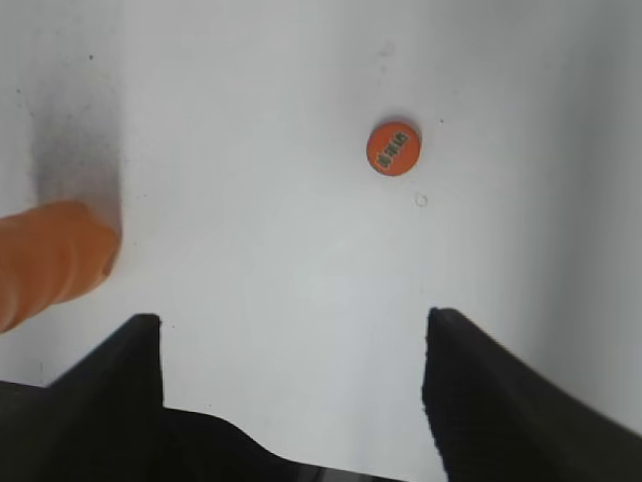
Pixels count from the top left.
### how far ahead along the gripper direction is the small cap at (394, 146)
16.5cm

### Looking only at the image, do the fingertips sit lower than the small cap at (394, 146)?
yes

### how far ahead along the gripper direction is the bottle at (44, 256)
14.9cm

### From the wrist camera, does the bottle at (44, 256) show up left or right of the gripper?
left

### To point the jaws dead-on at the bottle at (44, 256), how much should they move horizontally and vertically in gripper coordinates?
left: 12.6cm, then down: 4.8cm

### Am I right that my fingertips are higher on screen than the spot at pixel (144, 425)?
yes

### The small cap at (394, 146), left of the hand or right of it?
right

